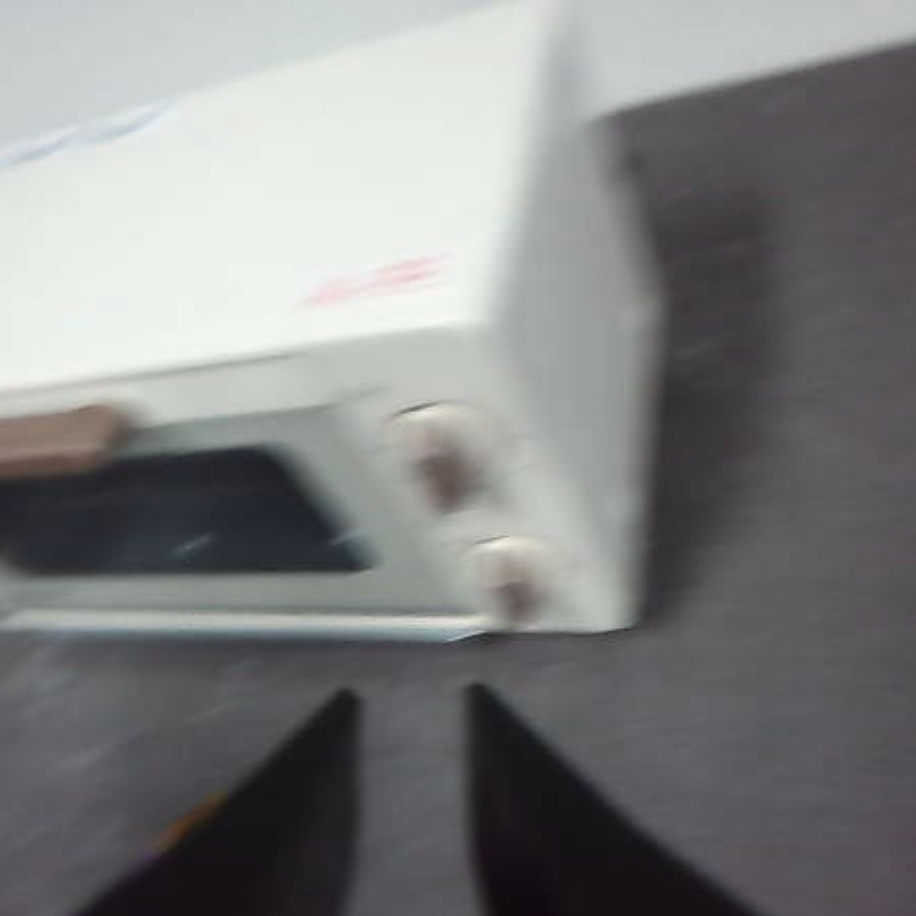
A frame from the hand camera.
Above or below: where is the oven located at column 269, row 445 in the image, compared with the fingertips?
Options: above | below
above
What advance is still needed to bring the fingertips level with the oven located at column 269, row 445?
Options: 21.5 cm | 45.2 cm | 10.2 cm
21.5 cm
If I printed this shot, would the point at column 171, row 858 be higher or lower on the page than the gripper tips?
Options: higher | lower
lower
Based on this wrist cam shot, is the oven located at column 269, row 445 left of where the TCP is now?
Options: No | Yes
Yes
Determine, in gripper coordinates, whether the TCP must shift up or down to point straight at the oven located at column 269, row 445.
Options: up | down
down
